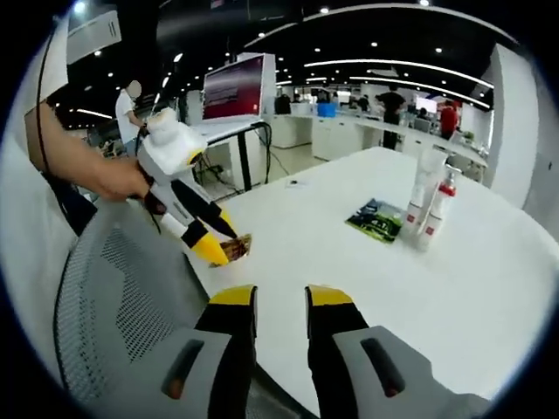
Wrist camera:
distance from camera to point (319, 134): 284.9 cm
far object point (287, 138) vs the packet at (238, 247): point (287, 138)
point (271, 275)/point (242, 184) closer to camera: point (271, 275)
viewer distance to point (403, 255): 29.3 cm
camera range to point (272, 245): 34.2 cm
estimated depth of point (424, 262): 27.0 cm
